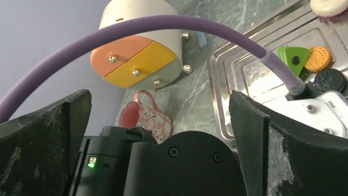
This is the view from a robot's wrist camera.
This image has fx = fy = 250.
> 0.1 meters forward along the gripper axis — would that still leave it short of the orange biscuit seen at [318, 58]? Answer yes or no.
yes
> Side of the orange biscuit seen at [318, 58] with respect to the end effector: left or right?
right
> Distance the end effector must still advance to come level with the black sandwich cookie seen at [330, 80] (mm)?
approximately 166 millimeters
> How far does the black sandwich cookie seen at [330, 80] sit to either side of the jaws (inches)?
right 10.9 inches
